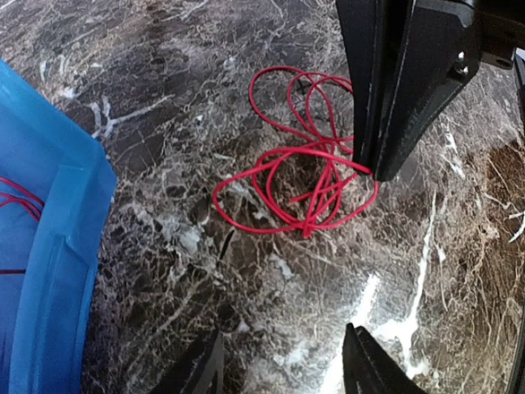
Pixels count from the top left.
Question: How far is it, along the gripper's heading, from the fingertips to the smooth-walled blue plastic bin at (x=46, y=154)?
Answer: around 2.4 cm

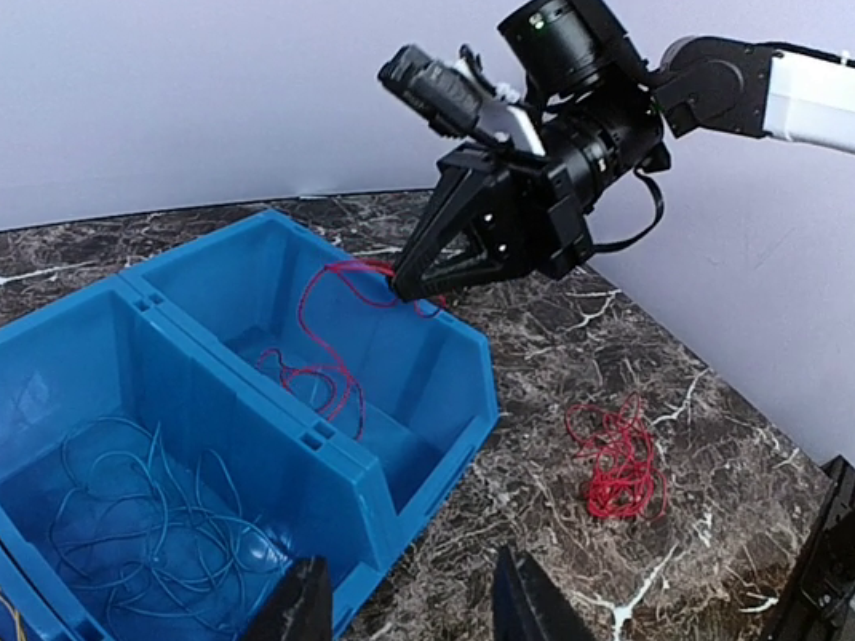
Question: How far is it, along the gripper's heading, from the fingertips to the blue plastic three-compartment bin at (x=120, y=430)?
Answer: around 21.2 cm

